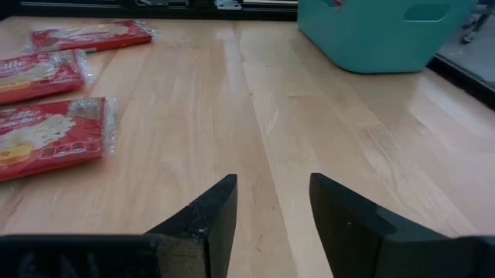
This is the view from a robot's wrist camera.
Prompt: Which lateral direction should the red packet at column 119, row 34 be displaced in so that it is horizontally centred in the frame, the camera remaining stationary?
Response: right

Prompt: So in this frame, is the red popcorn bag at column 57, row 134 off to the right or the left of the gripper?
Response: left

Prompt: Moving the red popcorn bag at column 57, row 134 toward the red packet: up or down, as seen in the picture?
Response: up

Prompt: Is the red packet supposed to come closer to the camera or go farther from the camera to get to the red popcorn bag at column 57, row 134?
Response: closer

